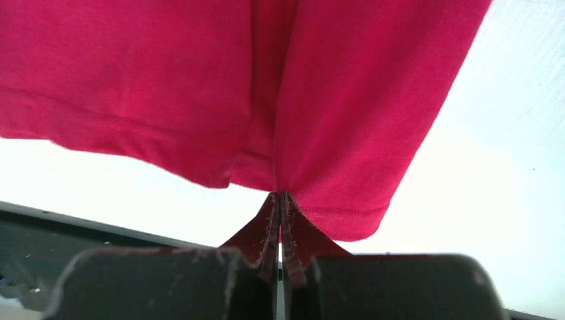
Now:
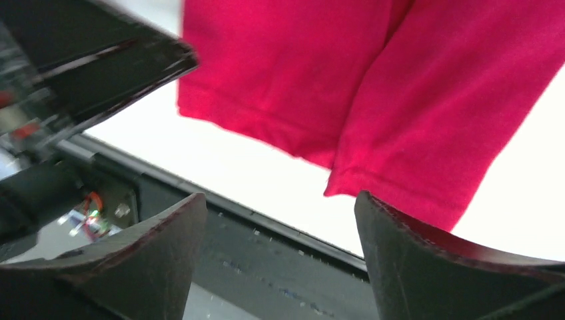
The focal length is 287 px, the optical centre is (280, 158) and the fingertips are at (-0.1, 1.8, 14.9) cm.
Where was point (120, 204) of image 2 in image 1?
out of view
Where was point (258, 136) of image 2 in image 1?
[124, 151]
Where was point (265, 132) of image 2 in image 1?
[132, 145]
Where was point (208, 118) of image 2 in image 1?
[45, 136]
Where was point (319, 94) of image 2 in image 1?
[189, 90]
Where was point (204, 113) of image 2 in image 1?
[36, 129]
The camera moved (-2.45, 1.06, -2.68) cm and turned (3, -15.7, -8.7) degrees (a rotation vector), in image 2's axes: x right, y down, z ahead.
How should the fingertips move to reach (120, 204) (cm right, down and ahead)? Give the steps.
Match in image 1: out of view, so can't triangulate
Depth ≈ 32.1 cm
Right of the camera ≈ -18.0 cm
Down from the camera ≈ 5.3 cm
Offset = (right, down, depth) - fingertips = (-18.0, 5.3, 32.1) - (-0.1, 1.8, 14.9) = (-17.9, 3.5, 17.2) cm
Between the fingers? no
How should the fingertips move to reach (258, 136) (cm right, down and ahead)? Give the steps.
Match in image 1: (124, 151)
Lens distortion: small
Corrected for the turn = (124, 151) rotated by (-3, 15.7, 8.7) degrees = (216, 150)
Parallax in x = 216 - 258 = -42 px
Pixels from centre = 216 - 280 = -64 px
Depth = (focal length · move right - pixels from centre · move ahead) / parallax = (287 · (-2.45) - (-64) · (-2.68)) / (-42) = (-703.15 - 171.52) / (-42) = -874.67 / (-42) = 20.8 cm
Right of the camera = (x - centre x) · depth / focal length = (258 - 280) · 20.8 / 287 = -1.6 cm
Down from the camera = (y - centre y) · depth / focal length = (136 - 158) · 20.8 / 287 = -1.6 cm
Offset = (right, down, depth) - fingertips = (-1.6, -1.6, 20.8) - (-0.1, 1.8, 14.9) = (-1.5, -3.4, 5.9) cm
Between the fingers? no
